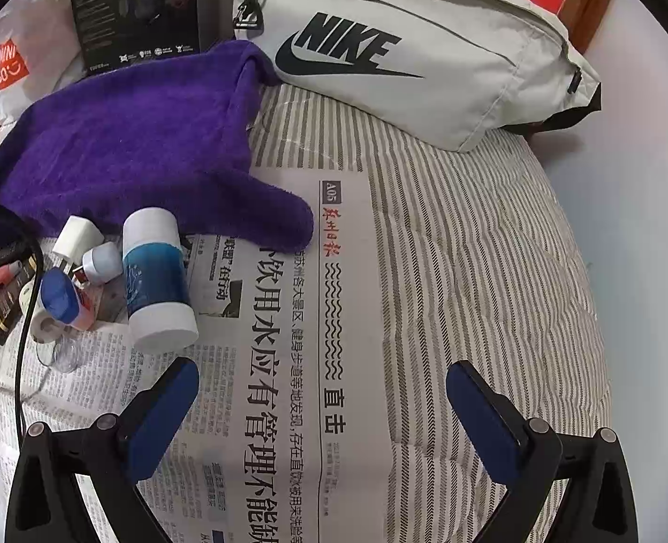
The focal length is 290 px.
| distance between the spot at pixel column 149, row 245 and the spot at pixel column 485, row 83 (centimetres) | 27 |
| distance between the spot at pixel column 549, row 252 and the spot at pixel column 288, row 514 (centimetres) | 30 |
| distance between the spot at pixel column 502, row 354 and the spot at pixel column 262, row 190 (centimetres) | 19 |
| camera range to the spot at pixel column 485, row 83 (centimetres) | 18 |
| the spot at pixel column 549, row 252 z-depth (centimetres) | 23 |
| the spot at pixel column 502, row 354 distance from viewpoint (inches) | 7 |
